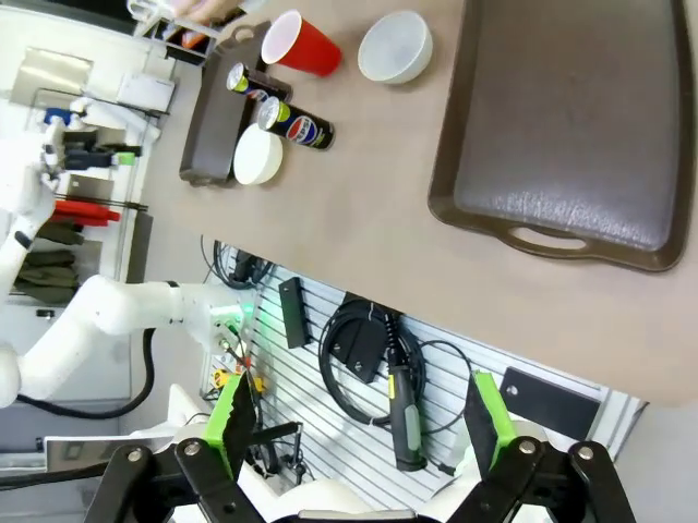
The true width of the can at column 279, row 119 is 0.045 m.
